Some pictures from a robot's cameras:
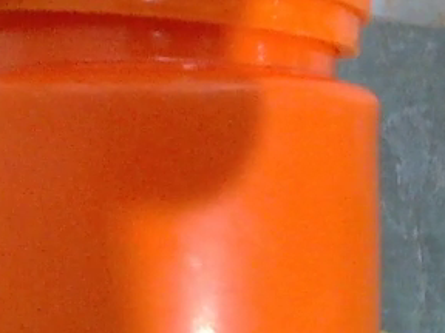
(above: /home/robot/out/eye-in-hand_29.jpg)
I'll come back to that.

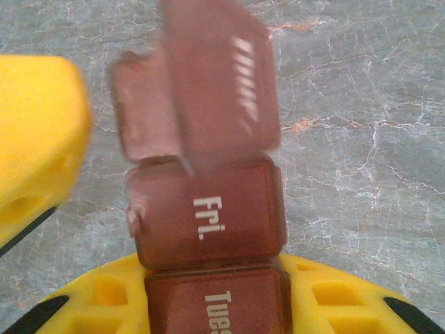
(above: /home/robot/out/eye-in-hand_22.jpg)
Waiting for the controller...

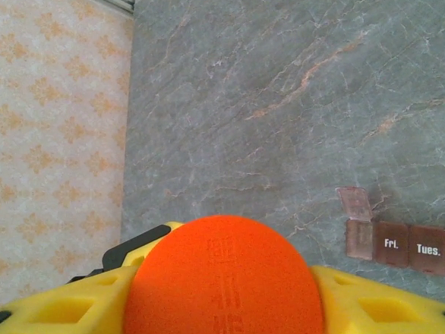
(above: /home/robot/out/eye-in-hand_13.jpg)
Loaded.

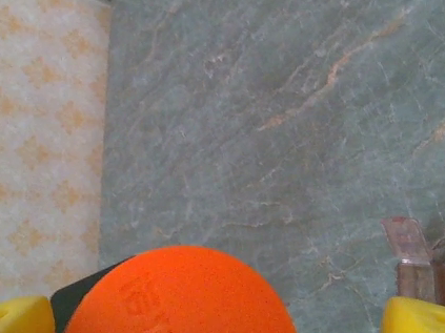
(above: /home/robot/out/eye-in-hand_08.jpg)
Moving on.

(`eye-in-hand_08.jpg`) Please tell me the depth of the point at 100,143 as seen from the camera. about 78.1 centimetres
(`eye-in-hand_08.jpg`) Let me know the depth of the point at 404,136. about 32.5 centimetres
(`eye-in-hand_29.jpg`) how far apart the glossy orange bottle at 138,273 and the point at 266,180 about 1.4 centimetres
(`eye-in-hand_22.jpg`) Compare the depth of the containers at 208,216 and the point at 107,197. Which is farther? the point at 107,197
